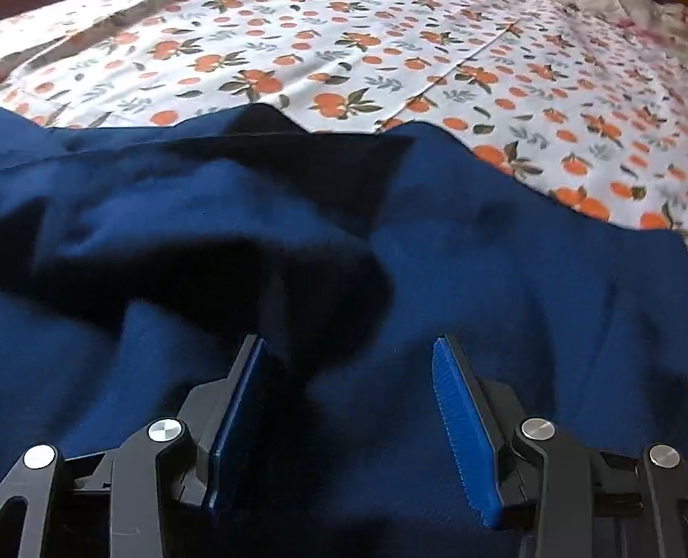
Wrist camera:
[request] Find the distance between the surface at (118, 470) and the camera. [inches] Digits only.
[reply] 2.5
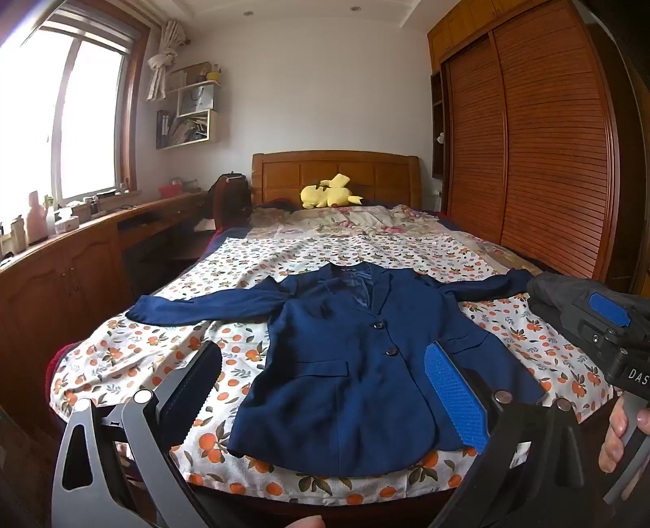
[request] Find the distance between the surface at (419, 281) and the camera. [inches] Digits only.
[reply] 28.5
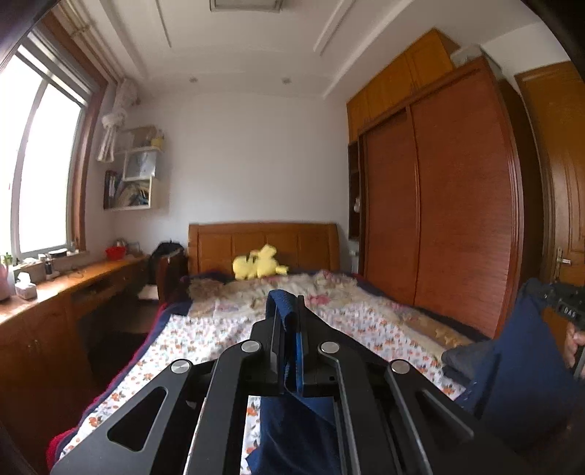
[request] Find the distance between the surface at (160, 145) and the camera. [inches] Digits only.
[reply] 69.3
